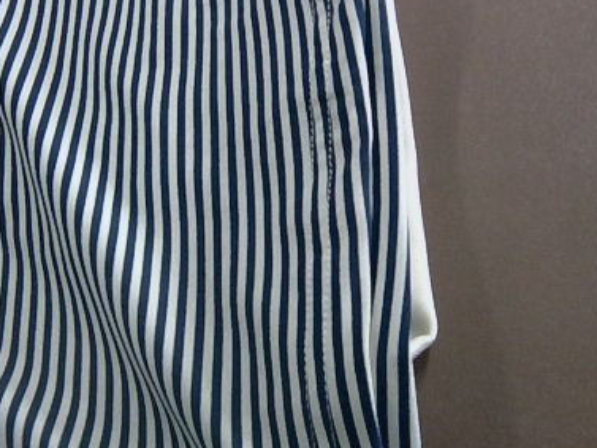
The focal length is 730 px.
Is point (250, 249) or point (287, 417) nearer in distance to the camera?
point (287, 417)

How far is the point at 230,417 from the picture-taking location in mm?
228

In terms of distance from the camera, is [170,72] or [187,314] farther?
[170,72]

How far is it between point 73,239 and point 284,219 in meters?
0.075

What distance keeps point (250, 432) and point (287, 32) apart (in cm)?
14.0

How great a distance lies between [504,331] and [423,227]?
0.042 metres

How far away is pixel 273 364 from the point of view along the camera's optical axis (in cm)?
23.2

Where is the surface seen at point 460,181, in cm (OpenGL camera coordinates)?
(5.4, 1.4, -24.4)

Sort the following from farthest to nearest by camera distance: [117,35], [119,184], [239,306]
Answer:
[117,35] → [119,184] → [239,306]

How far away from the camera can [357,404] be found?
0.219 m

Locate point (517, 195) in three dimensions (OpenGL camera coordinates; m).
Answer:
(0.071, 0.009, -0.238)

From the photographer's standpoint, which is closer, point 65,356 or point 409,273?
point 409,273

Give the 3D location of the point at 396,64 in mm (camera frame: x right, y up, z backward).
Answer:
(34, 55, -252)

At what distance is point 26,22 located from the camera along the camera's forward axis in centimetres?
30.5

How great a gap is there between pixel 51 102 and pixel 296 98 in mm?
100

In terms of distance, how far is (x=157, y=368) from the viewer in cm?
23.7

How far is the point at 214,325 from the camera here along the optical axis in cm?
24.3

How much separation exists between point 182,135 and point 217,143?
0.014 metres

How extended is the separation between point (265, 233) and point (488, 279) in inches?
2.93

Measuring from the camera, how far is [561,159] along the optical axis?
238 mm

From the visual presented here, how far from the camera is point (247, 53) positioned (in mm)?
269

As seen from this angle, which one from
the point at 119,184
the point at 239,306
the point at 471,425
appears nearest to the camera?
the point at 471,425

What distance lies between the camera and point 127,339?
0.802 feet
